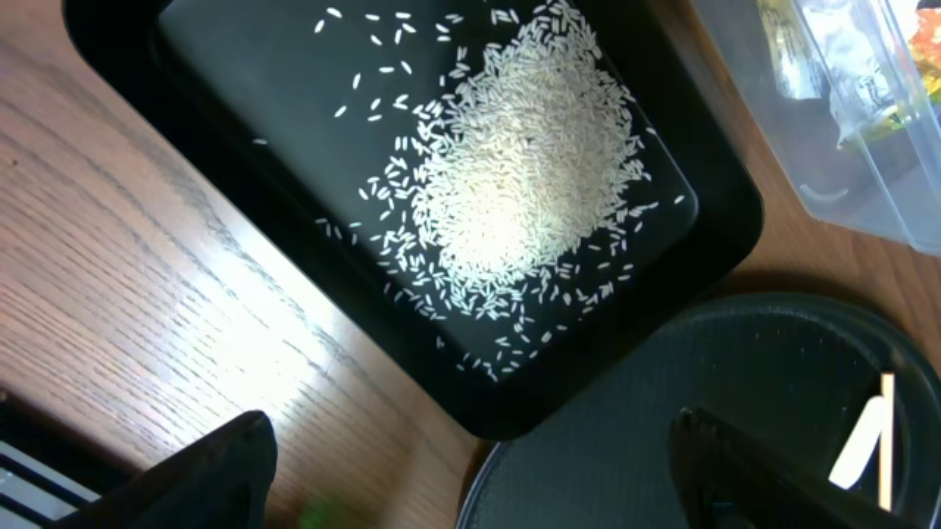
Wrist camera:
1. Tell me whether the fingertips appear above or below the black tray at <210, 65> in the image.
below
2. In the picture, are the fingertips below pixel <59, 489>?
no
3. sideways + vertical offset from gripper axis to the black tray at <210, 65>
12.1 centimeters left, 5.9 centimeters up
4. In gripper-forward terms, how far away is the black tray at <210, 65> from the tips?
~16.4 centimeters
